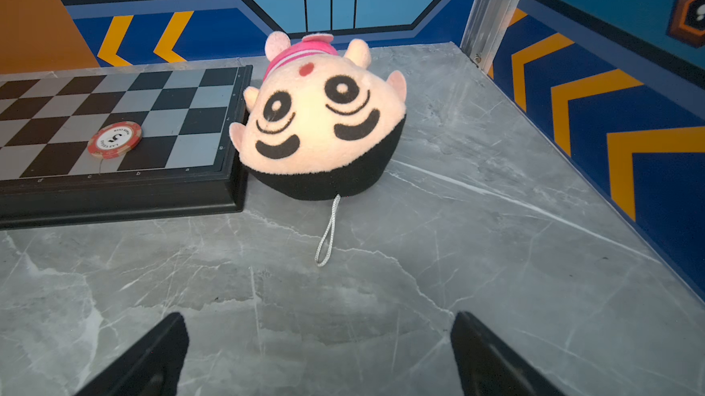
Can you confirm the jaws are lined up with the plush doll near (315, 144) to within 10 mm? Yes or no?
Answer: No.
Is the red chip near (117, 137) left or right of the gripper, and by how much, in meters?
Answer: 0.162 m to the left.
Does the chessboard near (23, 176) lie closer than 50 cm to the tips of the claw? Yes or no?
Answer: Yes.
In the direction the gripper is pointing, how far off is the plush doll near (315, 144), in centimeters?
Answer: 9.3 cm.
